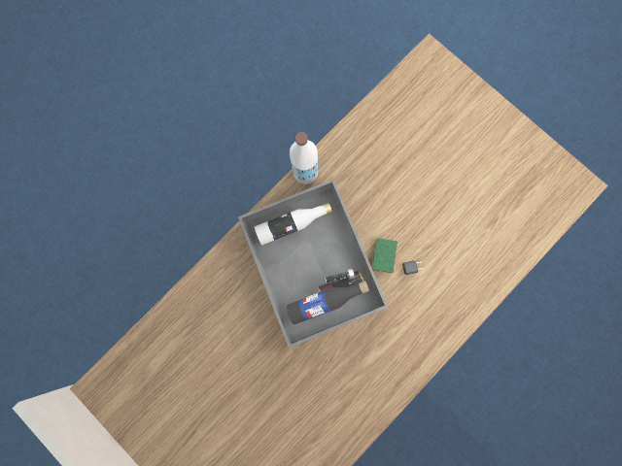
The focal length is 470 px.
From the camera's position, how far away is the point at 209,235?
2190 mm

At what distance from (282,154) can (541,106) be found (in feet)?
4.180

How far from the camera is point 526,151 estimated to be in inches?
56.55

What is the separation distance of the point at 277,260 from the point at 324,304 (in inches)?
8.65

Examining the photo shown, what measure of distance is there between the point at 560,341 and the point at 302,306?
1414 mm

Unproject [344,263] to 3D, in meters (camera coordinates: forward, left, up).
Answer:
(1.394, -0.100, -0.092)

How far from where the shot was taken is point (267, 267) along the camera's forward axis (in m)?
1.398

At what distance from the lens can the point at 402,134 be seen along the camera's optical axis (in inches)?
57.25

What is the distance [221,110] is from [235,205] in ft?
1.589

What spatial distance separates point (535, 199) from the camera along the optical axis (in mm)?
1413

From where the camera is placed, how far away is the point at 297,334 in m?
1.366

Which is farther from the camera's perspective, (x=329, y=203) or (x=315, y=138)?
(x=315, y=138)

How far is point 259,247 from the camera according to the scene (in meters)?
1.408

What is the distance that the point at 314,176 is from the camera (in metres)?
1.393

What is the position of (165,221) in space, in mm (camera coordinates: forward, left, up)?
(2205, 688, 53)

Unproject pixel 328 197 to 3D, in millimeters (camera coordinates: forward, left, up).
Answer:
(1426, -52, 109)

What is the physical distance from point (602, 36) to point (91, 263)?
2704mm

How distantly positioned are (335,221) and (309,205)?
0.095 metres

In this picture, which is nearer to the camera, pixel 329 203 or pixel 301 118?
pixel 329 203

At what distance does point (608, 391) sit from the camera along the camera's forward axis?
6.700 feet
